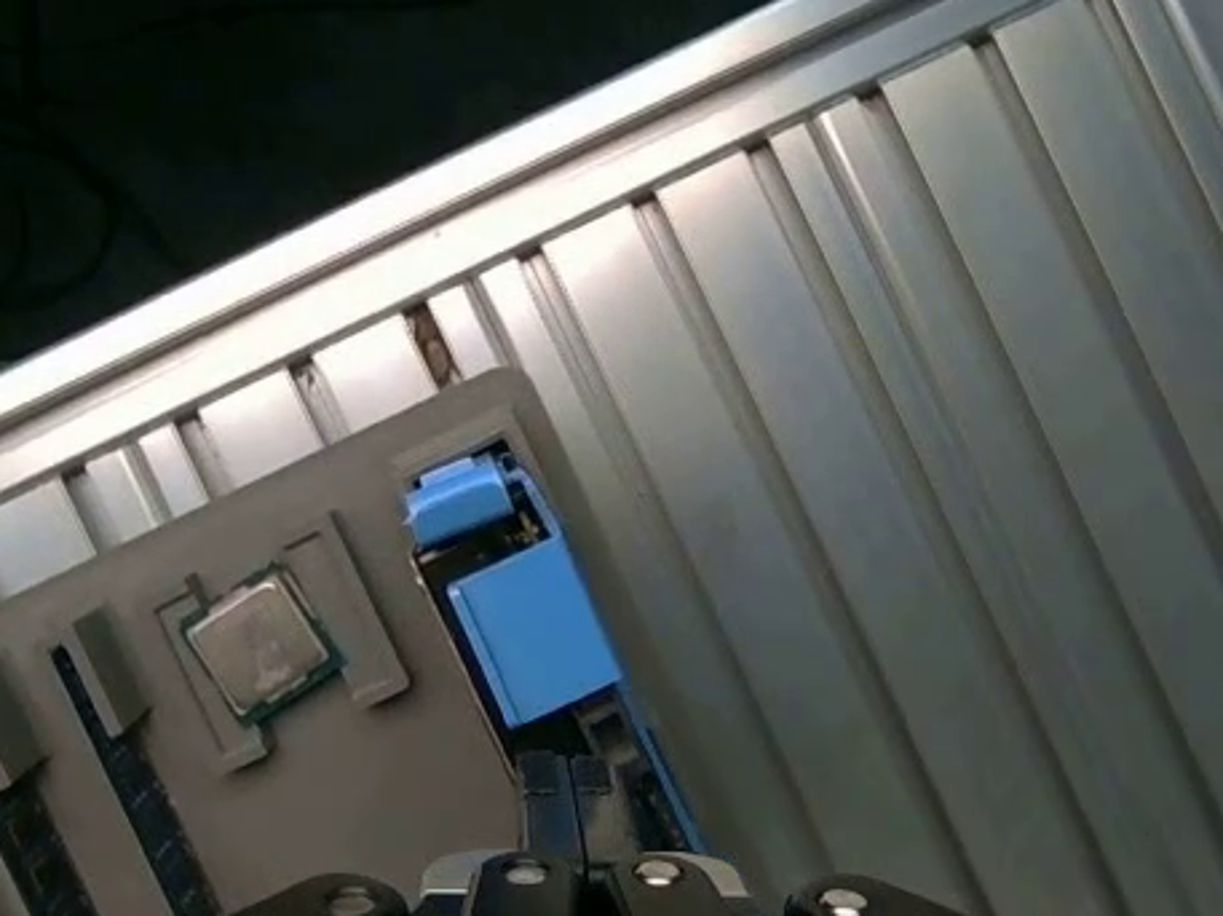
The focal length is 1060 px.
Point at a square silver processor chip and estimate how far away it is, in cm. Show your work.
Pixel: (263, 649)
Edges: (230, 595), (291, 695)
Apparent size = sqrt((291 - 230)^2 + (695 - 595)^2) = 117 px
True size: about 3.5 cm
Depth = focal length * true size / apparent size = 1060 * 3.5 / 117 = 31.7 cm
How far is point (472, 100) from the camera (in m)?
1.142
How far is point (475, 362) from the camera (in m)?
0.333
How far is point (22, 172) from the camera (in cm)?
114.3
